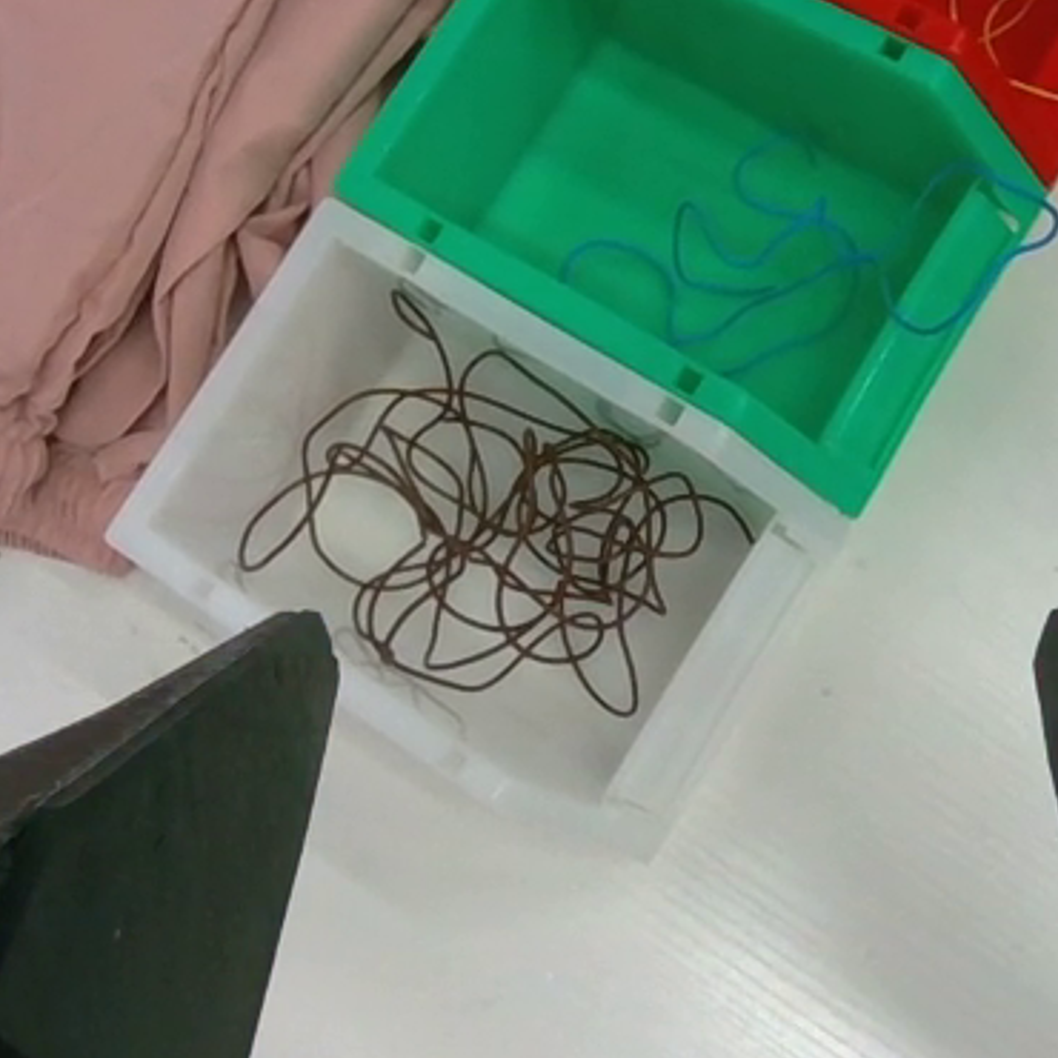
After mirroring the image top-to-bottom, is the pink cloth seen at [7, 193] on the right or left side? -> left
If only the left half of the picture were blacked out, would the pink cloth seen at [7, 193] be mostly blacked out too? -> yes
